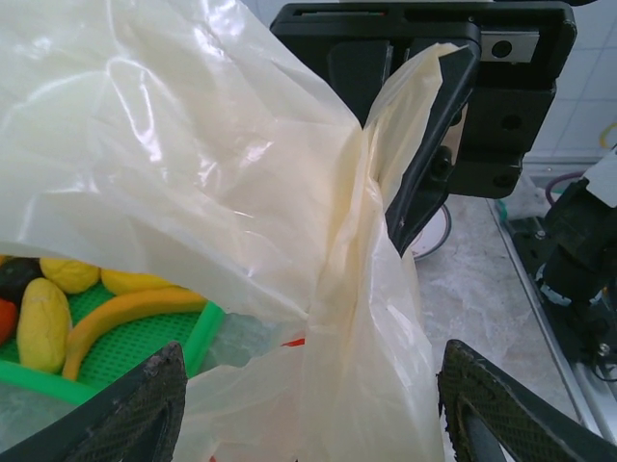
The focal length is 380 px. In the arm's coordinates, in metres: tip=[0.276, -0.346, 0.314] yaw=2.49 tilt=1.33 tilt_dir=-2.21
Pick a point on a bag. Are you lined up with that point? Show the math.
Bag: pixel (174, 149)
Where the gripper would land, going straight down: (312, 362)
Offset right in the picture ≈ -0.032 m
Offset up in the picture ≈ 0.036 m
Picture right, in the arm's axes = (cos(yaw), sin(yaw)) = (cos(2.49), sin(2.49)) = (-0.795, 0.606)
Picture up, in the arm's axes = (-sin(yaw), cos(yaw)) = (-0.606, -0.795)
Move = offset right × picture right + offset up × picture up = -0.032 × (-0.795, 0.606) + 0.036 × (-0.606, -0.795) = (0.004, -0.048) m
Goal = tip + move = (0.276, -0.346) + (0.004, -0.048) = (0.280, -0.394) m
Length of the move = √(0.004² + (-0.048)²) = 0.048 m
Lined up (within 0.02 m)? 0.048 ≥ 0.02, so no
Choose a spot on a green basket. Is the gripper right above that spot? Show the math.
Green basket: pixel (131, 342)
Where the gripper would land, going straight down: (312, 362)
Offset right in the picture ≈ -0.228 m
Offset up in the picture ≈ 0.201 m
Picture right, in the arm's axes = (cos(yaw), sin(yaw)) = (cos(2.49), sin(2.49)) = (-0.795, 0.606)
Picture up, in the arm's axes = (-sin(yaw), cos(yaw)) = (-0.606, -0.795)
Move = offset right × picture right + offset up × picture up = -0.228 × (-0.795, 0.606) + 0.201 × (-0.606, -0.795) = (0.059, -0.298) m
Goal = tip + move = (0.276, -0.346) + (0.059, -0.298) = (0.335, -0.644) m
Length of the move = √(0.059² + (-0.298)²) = 0.304 m
Lined up (within 0.02 m)? 0.304 ≥ 0.02, so no
